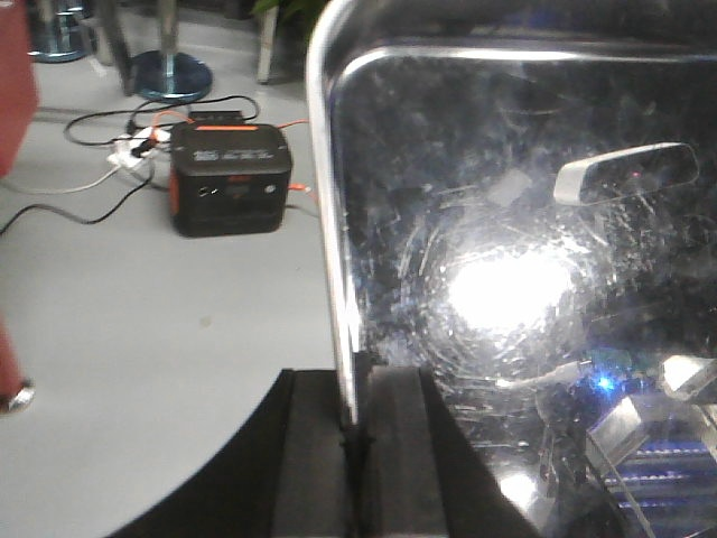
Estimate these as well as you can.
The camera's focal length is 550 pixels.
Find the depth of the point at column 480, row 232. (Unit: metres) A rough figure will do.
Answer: around 0.2 m
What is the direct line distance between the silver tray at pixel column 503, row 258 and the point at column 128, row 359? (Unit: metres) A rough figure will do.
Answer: around 1.3 m
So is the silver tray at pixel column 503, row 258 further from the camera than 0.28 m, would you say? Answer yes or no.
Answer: no
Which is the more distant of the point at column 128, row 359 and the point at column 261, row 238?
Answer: the point at column 261, row 238
